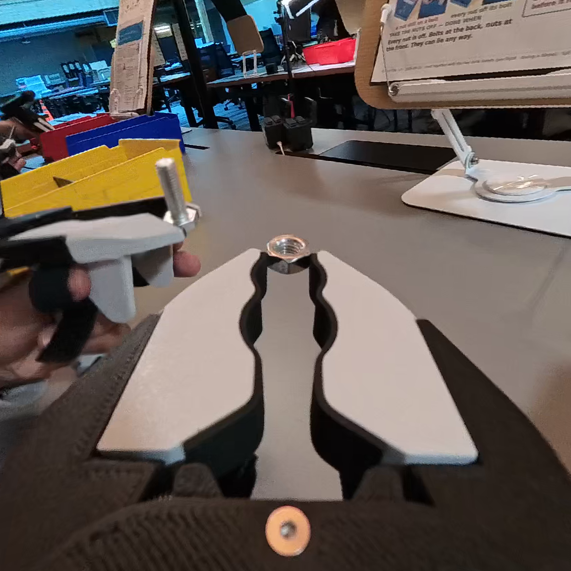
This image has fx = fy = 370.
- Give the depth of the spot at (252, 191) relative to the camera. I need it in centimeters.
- around 63.0 centimeters
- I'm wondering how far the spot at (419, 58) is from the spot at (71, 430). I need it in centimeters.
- around 43.0 centimeters
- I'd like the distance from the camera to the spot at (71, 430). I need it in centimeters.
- around 6.8 centimeters
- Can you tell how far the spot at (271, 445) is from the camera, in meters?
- around 0.238 meters
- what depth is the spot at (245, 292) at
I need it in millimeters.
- around 105 millimeters
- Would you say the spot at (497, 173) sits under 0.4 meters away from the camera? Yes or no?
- no
